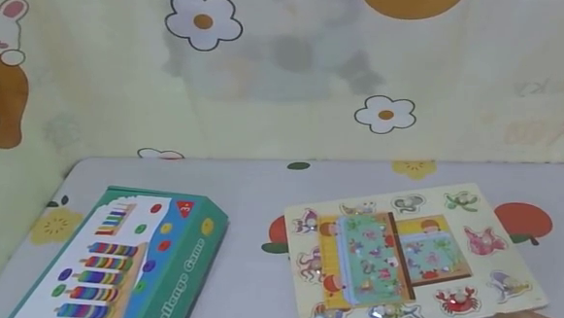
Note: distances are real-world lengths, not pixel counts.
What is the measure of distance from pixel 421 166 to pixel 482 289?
24.5cm

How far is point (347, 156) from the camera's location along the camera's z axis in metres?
0.78

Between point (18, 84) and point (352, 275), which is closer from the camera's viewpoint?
point (352, 275)

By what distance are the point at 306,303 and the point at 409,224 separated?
19.0 centimetres

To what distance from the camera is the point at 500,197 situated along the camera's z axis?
2.294 ft

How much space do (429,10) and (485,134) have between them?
0.896 ft

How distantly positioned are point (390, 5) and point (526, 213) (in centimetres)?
39.6

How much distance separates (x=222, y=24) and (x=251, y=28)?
0.04 m

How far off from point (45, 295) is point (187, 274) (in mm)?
146

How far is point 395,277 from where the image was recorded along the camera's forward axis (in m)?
0.61

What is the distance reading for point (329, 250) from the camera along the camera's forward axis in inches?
25.24

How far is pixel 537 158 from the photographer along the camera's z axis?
2.432 feet

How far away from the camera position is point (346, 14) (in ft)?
1.81

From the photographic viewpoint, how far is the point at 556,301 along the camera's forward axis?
0.56 m

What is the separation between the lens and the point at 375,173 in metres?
0.76

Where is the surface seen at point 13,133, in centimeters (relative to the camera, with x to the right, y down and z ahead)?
(-33.7, -4.0, 66.2)

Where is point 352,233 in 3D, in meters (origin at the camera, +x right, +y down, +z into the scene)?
(0.098, 0.112, 0.664)

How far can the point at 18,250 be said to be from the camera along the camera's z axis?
0.70m

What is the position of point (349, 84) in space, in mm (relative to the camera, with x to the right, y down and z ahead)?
(94, -114, 648)
